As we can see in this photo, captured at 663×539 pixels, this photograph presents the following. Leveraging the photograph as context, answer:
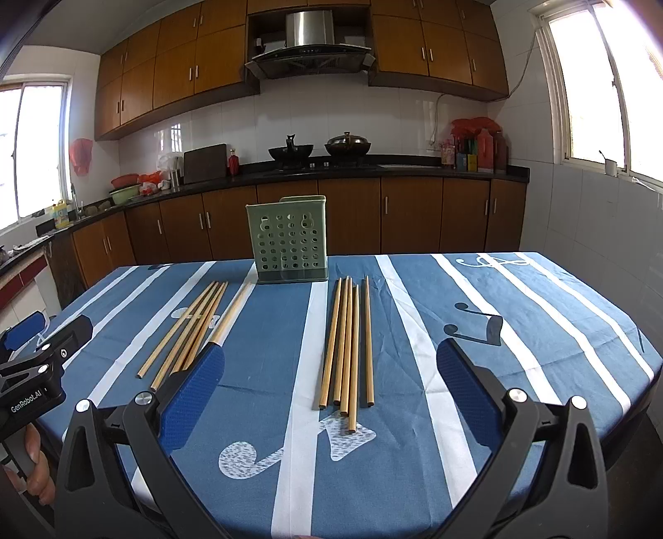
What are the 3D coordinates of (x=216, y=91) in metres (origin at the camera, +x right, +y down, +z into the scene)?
(-0.851, -1.321, 1.419)

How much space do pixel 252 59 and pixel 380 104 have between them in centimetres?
107.2

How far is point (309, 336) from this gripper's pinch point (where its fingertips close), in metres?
0.20

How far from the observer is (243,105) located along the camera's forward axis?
5.713 ft

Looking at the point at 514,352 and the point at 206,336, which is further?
the point at 206,336

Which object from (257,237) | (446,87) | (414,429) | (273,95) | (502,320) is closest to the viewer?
(414,429)

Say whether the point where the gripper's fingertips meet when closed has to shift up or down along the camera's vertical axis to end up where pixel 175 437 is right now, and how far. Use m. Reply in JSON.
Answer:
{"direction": "down", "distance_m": 0.020}

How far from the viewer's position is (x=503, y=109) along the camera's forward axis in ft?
4.85

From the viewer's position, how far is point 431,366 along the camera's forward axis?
0.26 metres

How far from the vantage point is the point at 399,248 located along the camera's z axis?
1.66 m

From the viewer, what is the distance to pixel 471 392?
0.07 m

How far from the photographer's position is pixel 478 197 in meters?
1.50

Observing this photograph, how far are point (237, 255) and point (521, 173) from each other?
2.21 meters

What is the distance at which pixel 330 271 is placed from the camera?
49.7 centimetres

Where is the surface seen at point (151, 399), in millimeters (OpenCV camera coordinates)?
(-59, 43, 60)

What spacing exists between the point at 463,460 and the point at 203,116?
252.8 cm

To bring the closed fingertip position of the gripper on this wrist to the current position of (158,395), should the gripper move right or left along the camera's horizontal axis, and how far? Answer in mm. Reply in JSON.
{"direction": "left", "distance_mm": 60}

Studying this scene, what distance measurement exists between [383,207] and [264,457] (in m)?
1.53

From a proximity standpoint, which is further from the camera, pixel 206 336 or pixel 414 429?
pixel 206 336

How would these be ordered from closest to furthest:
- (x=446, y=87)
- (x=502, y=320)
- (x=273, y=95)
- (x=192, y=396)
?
1. (x=192, y=396)
2. (x=502, y=320)
3. (x=446, y=87)
4. (x=273, y=95)

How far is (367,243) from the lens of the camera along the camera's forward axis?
164.6 centimetres

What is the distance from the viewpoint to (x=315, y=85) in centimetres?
169.4

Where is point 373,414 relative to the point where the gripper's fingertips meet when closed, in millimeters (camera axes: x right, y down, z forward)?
(38, 98, 80)

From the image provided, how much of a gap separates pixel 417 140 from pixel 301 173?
110.4cm

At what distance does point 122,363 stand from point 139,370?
0.132 feet

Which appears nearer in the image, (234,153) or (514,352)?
(514,352)

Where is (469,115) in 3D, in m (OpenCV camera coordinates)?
(1.243, -1.385, 1.749)
